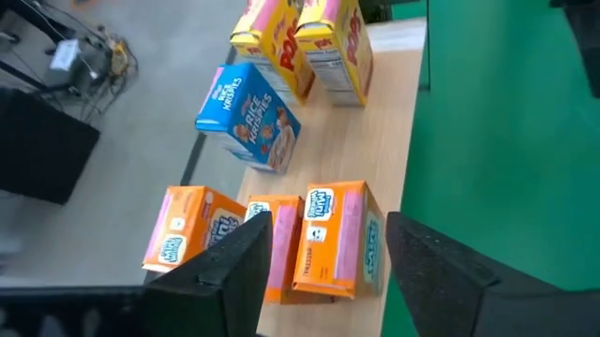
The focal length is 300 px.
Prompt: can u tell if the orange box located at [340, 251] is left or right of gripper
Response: Should be right.

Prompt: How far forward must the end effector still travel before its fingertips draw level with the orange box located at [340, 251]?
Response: 2.4 inches ahead.

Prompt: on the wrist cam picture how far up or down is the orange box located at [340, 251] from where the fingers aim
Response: Moving 2.1 inches down aligns it.

